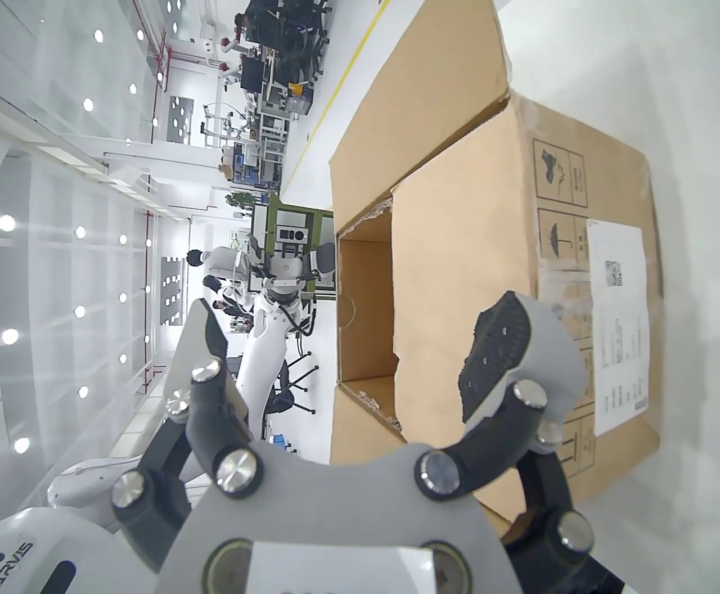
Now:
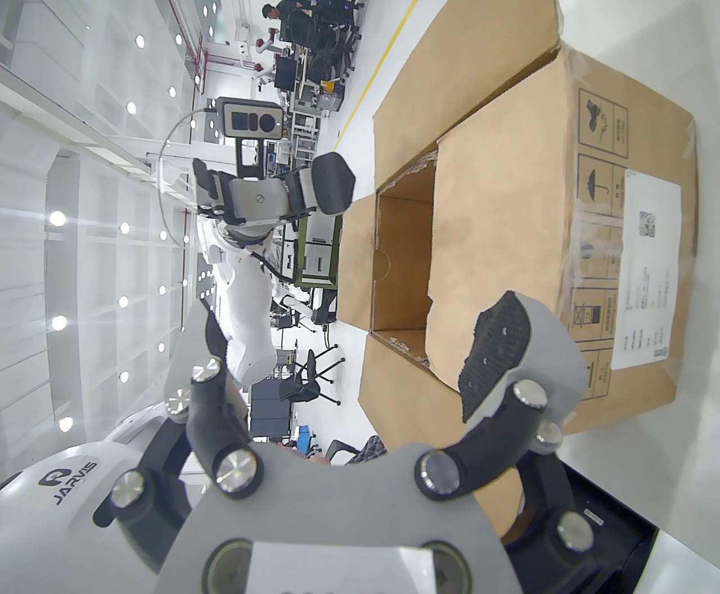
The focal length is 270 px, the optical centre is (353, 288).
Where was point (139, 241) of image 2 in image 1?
[96, 245]
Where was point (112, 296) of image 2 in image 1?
[67, 305]
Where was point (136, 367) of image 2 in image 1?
[96, 381]
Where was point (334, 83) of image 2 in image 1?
[303, 86]
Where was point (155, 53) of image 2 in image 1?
[115, 49]
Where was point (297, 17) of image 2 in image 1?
[263, 18]
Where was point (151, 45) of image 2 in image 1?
[110, 40]
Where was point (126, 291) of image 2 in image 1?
[83, 299]
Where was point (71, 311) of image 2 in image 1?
[22, 324]
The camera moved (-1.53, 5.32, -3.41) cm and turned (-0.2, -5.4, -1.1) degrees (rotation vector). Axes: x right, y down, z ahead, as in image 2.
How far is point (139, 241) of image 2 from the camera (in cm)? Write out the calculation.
Match in image 1: (96, 245)
Lens distortion: too large to triangulate
Depth ≈ 484.3 cm
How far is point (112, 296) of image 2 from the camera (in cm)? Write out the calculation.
Match in image 1: (67, 305)
Lens distortion: too large to triangulate
Depth ≈ 425.6 cm
